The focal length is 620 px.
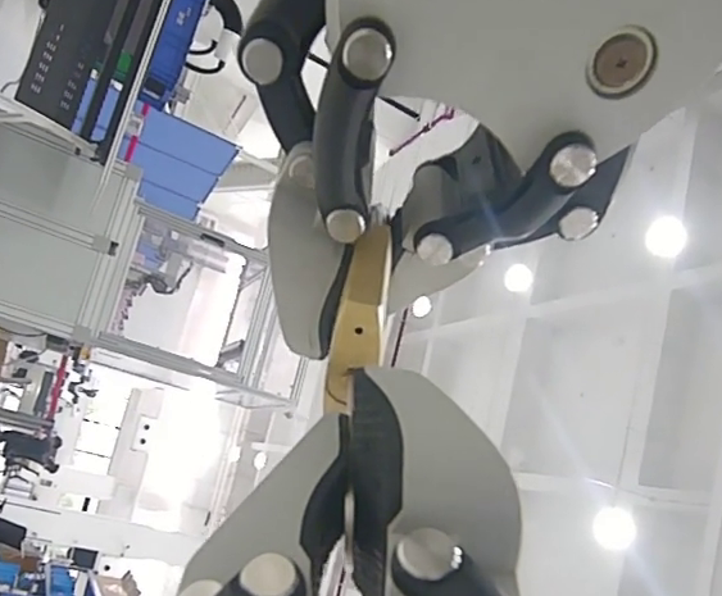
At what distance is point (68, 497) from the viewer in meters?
5.45

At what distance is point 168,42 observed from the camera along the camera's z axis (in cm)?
274.4

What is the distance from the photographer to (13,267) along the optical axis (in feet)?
8.41

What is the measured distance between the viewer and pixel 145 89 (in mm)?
2721

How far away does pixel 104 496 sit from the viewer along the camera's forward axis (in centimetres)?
559.0

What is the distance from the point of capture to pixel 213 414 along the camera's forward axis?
615.2 centimetres
